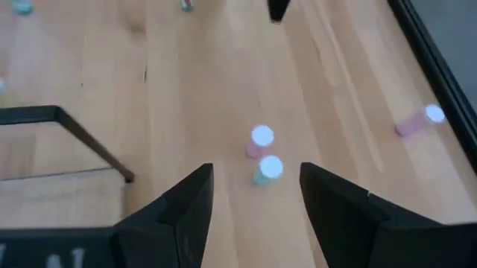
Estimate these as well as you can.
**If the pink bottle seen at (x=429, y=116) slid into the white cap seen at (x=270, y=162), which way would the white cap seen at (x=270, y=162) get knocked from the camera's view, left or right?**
Left.

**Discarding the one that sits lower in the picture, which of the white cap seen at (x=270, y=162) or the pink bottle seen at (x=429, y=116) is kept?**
The pink bottle.

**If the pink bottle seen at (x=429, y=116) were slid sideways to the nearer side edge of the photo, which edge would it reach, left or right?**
Right.

